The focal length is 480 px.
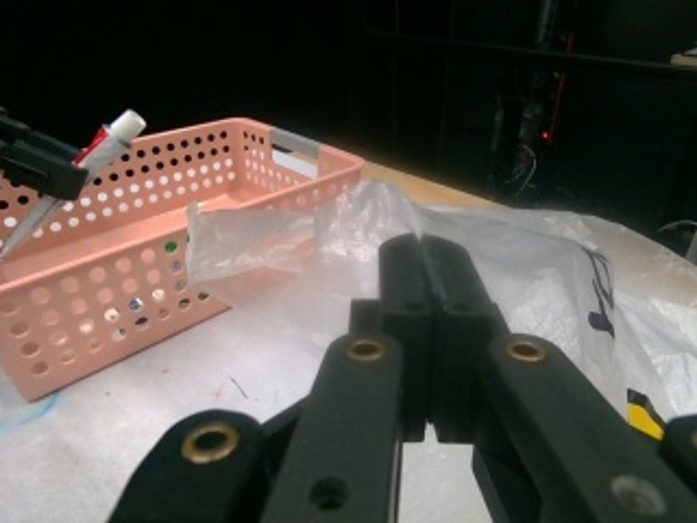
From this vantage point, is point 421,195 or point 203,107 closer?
point 421,195

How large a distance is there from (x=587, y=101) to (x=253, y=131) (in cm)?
168.5

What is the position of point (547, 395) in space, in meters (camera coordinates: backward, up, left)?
(-0.060, -0.018, -0.026)

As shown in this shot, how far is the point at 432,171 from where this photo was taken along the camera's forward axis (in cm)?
151.5

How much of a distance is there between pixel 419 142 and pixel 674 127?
85.2cm

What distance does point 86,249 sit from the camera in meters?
0.45

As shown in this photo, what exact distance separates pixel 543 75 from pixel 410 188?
1.57 metres

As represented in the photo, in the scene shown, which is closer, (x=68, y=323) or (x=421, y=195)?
(x=68, y=323)

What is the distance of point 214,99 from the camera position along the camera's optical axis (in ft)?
4.32

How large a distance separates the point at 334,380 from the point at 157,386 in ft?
0.88

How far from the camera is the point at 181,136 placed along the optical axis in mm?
497

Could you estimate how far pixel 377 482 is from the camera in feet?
0.16

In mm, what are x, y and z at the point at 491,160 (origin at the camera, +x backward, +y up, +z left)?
(-1782, 389, -548)

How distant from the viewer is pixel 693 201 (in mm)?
1480

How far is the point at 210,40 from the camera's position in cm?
123.4

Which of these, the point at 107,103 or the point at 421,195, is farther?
the point at 107,103

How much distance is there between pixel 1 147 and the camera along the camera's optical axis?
286 millimetres
